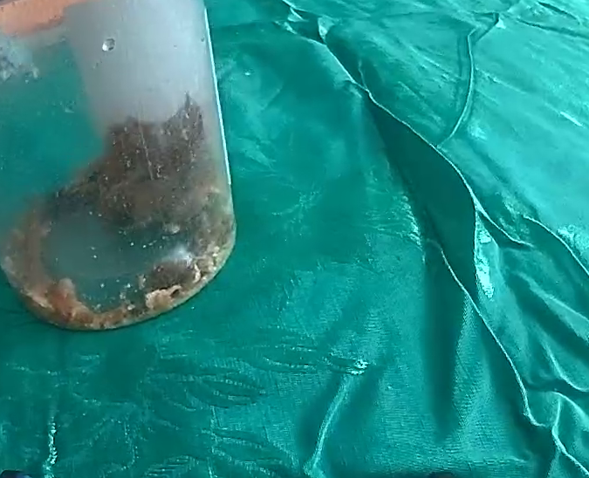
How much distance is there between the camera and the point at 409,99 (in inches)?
10.07

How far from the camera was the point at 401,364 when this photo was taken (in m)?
0.142

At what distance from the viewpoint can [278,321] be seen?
0.155 meters

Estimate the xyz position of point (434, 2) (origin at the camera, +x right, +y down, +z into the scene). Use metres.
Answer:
(0.118, -0.197, 0.404)

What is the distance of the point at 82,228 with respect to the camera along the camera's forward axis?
0.132m

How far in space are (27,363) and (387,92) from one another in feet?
0.674

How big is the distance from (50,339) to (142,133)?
0.240 ft

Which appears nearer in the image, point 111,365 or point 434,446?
point 434,446

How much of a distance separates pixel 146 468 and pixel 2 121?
3.57 inches

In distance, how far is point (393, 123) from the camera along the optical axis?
0.233 m

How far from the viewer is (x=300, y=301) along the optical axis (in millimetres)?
160

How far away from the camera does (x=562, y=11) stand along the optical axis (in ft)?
1.364

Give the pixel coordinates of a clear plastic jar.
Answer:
(71, 122)

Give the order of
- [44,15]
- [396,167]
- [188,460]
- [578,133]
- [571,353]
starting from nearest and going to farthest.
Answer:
1. [44,15]
2. [188,460]
3. [571,353]
4. [396,167]
5. [578,133]

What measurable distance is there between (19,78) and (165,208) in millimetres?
54

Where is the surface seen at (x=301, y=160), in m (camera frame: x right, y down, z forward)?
(0.003, -0.032, 0.217)

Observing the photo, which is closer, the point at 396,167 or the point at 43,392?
the point at 43,392

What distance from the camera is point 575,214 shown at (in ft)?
0.631
